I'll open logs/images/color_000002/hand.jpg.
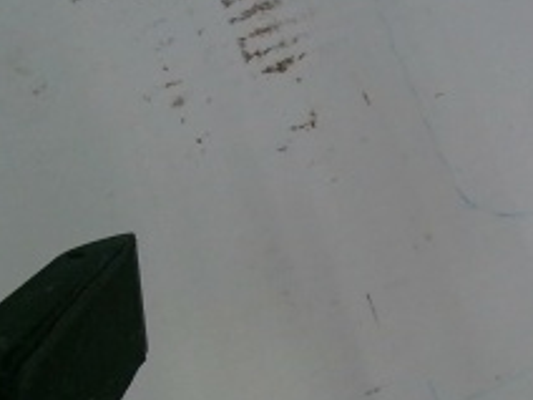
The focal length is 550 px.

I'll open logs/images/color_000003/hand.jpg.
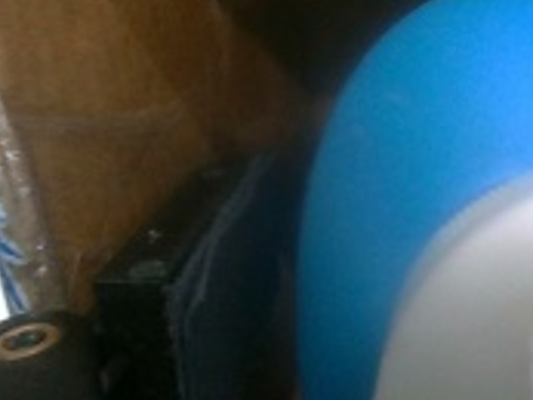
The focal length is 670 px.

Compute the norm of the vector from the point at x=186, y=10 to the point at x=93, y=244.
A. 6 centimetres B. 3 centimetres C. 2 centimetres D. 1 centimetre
A
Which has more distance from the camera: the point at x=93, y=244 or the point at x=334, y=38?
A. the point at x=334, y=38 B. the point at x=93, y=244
A
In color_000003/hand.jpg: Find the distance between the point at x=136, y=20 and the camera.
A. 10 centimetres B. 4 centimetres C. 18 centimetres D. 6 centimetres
A
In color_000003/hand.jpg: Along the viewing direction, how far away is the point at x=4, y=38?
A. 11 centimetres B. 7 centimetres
B
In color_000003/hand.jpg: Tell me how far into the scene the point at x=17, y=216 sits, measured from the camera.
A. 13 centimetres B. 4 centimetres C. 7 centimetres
C
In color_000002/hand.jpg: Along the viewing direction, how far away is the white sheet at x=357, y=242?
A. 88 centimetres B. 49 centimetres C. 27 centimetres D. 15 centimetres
C
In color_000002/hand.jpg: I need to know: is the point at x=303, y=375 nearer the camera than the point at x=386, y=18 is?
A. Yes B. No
A
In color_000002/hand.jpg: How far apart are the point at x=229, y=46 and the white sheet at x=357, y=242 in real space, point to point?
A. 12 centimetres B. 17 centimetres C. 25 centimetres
A
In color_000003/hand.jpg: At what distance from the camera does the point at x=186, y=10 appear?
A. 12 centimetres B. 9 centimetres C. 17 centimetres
A
